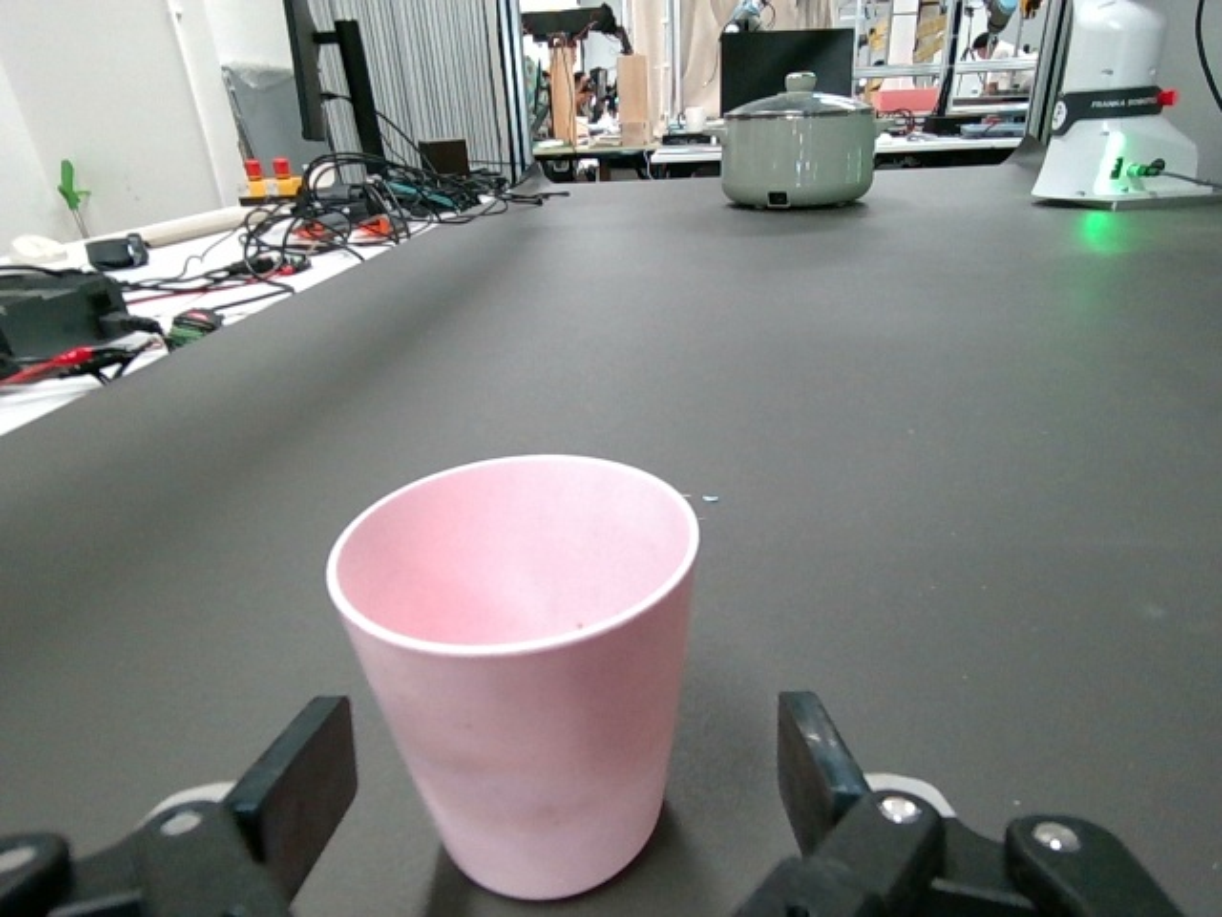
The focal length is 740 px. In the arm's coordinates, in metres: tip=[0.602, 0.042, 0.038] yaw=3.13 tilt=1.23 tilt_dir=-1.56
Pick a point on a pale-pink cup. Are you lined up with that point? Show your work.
Pale-pink cup: at (510, 593)
Spot straight below the gripper: (584, 849)
Gap right in the image ≈ -0.016 m
Gap up in the image ≈ 0.037 m
Image right, in the arm's axes = (cos(yaw), sin(yaw)) = (cos(3.13), sin(3.13)) = (-1.000, 0.012)
Image up, in the arm's axes = (-sin(yaw), cos(yaw)) = (-0.012, -1.000)
Move = gap right × image right + gap up × image up = -0.016 × (-1.000, 0.012) + 0.037 × (-0.012, -1.000) = (0.016, -0.037) m
Goal = tip + move = (0.602, 0.042) + (0.016, -0.037) = (0.618, 0.005) m
Distance to move = √(0.016² + (-0.037)²) = 0.040 m
Lined up (within 0.02 m)? 0.040 ≥ 0.02, so no
